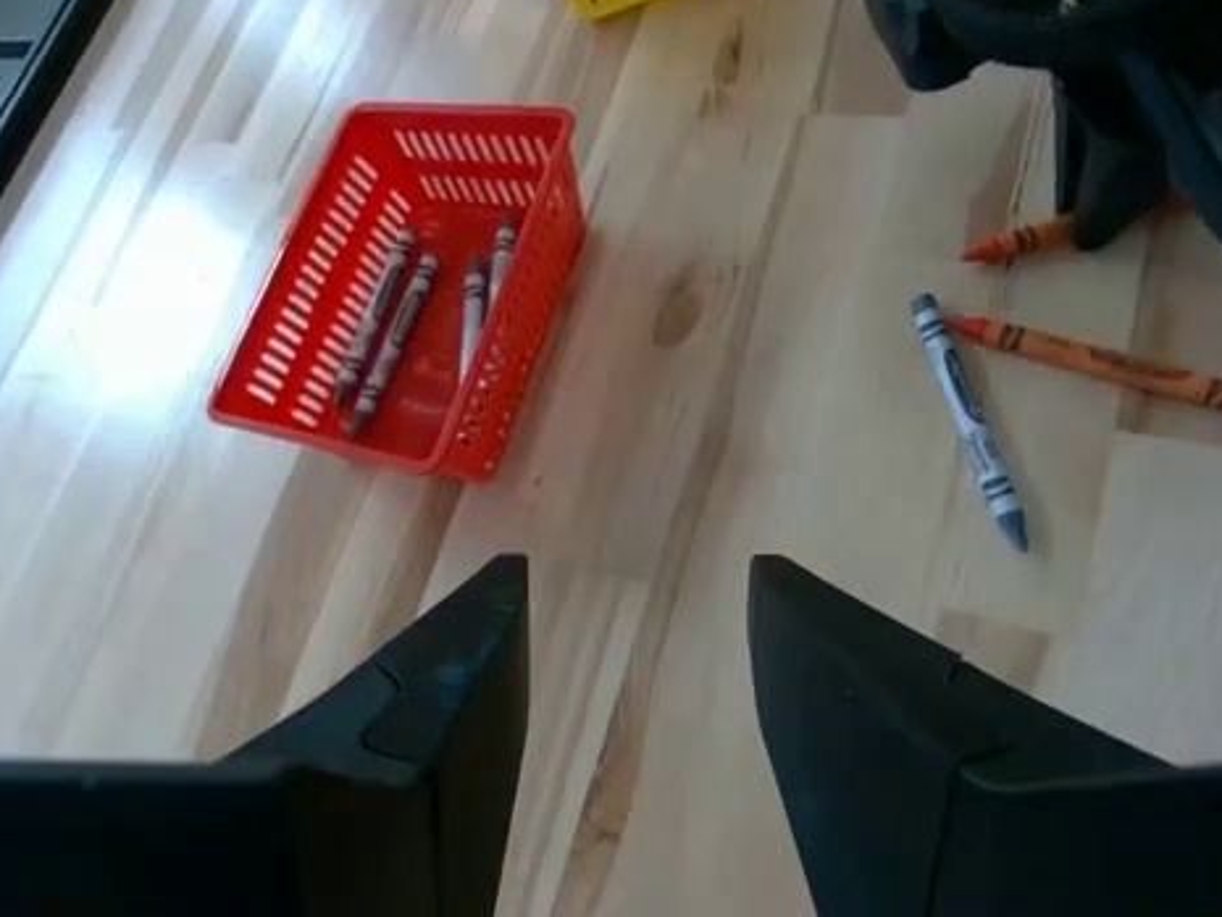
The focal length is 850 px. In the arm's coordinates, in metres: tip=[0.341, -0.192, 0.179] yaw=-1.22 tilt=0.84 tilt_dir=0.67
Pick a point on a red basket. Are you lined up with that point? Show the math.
Red basket: at (440, 169)
Where the gripper would land, going straight down: (799, 750)
Offset right in the image ≈ -0.126 m
Offset up in the image ≈ 0.247 m
Image right, in the arm's axes = (cos(yaw), sin(yaw)) = (cos(-1.22), sin(-1.22)) = (0.344, -0.939)
Image up, in the arm's axes = (-sin(yaw), cos(yaw)) = (0.939, 0.344)
Move = offset right × image right + offset up × image up = -0.126 × (0.344, -0.939) + 0.247 × (0.939, 0.344) = (0.189, 0.203) m
New position = tip + move = (0.341, -0.192) + (0.189, 0.203) = (0.530, 0.011) m
Distance to move = √(0.189² + 0.203²) = 0.277 m
Lined up (within 0.02 m)? 0.277 ≥ 0.02, so no
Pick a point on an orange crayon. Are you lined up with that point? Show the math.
Orange crayon: at (1133, 374)
Where the gripper would land, going straight down: (799, 750)
Offset right in the image ≈ 0.119 m
Offset up in the image ≈ 0.111 m
Image right, in the arm's axes = (cos(yaw), sin(yaw)) = (cos(-1.22), sin(-1.22)) = (0.344, -0.939)
Image up, in the arm's axes = (-sin(yaw), cos(yaw)) = (0.939, 0.344)
Move = offset right × image right + offset up × image up = 0.119 × (0.344, -0.939) + 0.111 × (0.939, 0.344) = (0.145, -0.074) m
New position = tip + move = (0.341, -0.192) + (0.145, -0.074) = (0.486, -0.266) m
Distance to move = √(0.145² + (-0.074)²) = 0.163 m
Lined up (within 0.02 m)? 0.163 ≥ 0.02, so no
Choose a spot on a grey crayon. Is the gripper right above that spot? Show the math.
Grey crayon: at (981, 453)
Where the gripper would land, going straight down: (799, 750)
Offset right in the image ≈ 0.070 m
Offset up in the image ≈ 0.088 m
Image right, in the arm's axes = (cos(yaw), sin(yaw)) = (cos(-1.22), sin(-1.22)) = (0.344, -0.939)
Image up, in the arm's axes = (-sin(yaw), cos(yaw)) = (0.939, 0.344)
Move = offset right × image right + offset up × image up = 0.070 × (0.344, -0.939) + 0.088 × (0.939, 0.344) = (0.107, -0.035) m
New position = tip + move = (0.341, -0.192) + (0.107, -0.035) = (0.448, -0.227) m
Distance to move = √(0.107² + (-0.035)²) = 0.113 m
Lined up (within 0.02 m)? 0.113 ≥ 0.02, so no
